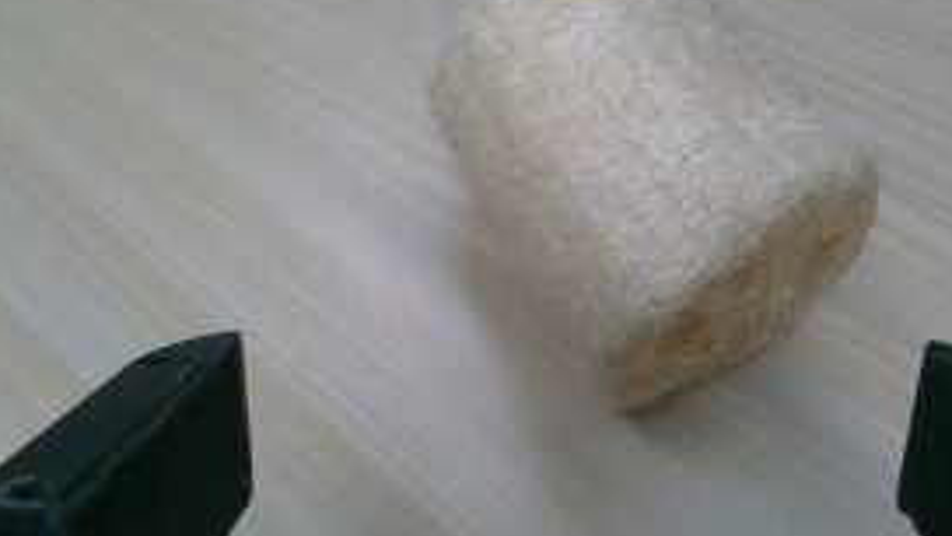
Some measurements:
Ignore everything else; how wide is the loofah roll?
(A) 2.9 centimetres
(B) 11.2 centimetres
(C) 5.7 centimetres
C

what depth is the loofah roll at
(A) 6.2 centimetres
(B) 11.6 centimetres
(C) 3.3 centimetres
B

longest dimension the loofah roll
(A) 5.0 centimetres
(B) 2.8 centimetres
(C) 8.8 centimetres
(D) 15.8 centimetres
C

